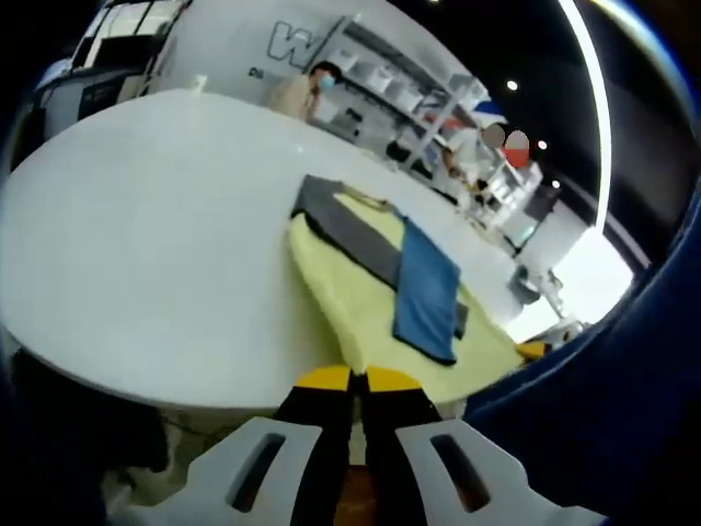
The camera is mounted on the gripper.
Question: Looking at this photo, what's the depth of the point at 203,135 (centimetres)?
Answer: 27.4 centimetres.

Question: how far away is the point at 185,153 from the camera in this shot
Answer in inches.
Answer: 8.4 inches.

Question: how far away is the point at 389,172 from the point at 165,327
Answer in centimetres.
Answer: 87.1 centimetres.

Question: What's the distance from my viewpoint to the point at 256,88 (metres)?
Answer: 1.100 metres.

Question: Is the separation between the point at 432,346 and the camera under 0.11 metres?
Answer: No.

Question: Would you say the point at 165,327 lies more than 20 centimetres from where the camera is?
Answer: No.

